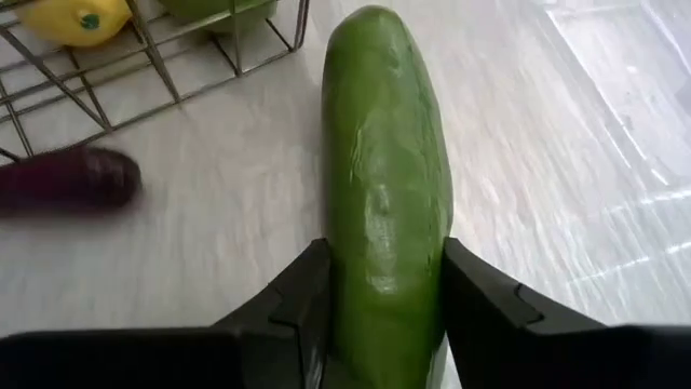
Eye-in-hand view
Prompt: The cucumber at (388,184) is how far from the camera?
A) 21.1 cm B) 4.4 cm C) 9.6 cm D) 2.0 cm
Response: C

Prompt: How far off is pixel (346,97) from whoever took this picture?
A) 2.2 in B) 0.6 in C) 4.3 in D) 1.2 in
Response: C

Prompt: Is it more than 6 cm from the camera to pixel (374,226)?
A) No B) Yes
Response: B

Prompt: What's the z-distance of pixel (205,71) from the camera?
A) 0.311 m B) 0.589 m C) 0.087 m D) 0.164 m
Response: D

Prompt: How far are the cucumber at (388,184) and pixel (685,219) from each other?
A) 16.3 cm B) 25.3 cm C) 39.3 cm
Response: A

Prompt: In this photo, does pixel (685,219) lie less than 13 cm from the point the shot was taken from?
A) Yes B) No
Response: B

